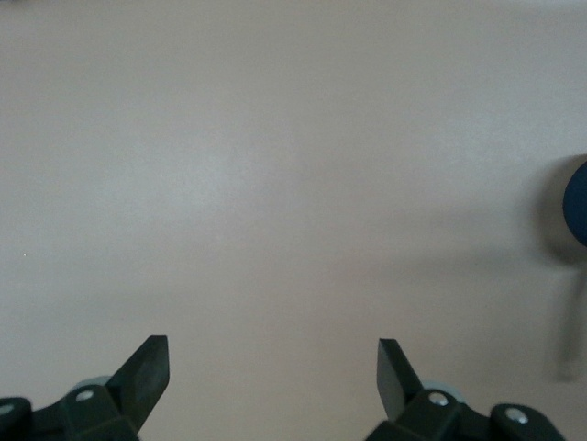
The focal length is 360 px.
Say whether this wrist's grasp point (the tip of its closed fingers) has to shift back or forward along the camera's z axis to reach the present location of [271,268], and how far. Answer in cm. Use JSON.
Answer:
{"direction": "forward", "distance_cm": 41.9}

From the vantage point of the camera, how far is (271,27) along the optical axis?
1.809 ft

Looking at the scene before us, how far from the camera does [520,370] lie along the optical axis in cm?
56.5

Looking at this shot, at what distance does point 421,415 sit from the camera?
0.321ft

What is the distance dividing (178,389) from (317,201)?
0.405 metres

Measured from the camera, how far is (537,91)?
52.8 centimetres

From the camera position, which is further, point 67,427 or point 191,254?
point 191,254

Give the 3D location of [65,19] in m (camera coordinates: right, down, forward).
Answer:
(-0.378, -0.334, 0.577)

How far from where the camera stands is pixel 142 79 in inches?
22.62

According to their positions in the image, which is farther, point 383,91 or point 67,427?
point 383,91

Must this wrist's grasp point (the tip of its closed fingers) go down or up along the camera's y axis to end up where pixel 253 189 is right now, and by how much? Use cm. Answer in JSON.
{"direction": "up", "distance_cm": 11.8}

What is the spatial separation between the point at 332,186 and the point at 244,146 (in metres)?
0.154

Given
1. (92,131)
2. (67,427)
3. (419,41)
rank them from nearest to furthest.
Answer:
(67,427) → (419,41) → (92,131)

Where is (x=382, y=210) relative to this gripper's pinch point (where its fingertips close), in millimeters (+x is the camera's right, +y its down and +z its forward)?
(147, -84, 397)

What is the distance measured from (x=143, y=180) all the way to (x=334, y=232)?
0.327m

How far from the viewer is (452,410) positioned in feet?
0.328

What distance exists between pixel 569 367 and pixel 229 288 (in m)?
0.557

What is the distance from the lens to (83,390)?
10.5 cm

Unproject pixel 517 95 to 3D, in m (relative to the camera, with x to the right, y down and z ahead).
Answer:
(0.333, -0.195, 0.531)

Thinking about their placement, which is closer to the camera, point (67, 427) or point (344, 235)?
point (67, 427)

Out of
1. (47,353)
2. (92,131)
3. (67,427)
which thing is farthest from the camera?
(47,353)

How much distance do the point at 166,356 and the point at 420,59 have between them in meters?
0.551

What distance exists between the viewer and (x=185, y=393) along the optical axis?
2.021 ft

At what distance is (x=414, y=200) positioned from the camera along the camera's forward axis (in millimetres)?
556

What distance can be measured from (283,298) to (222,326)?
117 mm

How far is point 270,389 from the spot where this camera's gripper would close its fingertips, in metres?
0.490

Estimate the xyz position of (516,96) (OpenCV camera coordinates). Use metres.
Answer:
(0.332, -0.192, 0.531)
